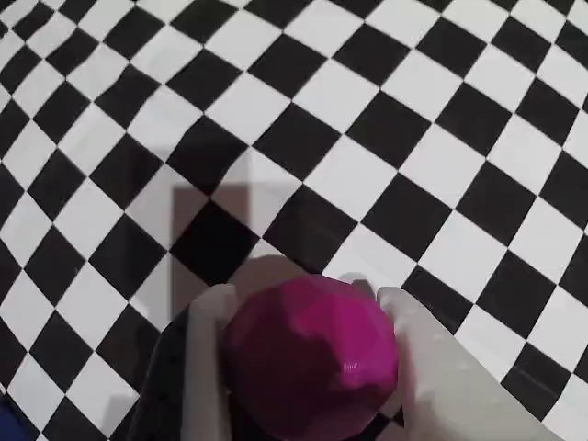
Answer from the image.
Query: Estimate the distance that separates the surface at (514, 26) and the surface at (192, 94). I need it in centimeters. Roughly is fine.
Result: 12 cm
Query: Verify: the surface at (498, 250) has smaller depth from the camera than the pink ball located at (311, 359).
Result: Nope
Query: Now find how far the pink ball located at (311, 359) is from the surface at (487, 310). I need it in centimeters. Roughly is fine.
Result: 7 cm
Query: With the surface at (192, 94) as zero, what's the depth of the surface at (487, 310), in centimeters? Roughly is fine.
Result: -2 cm
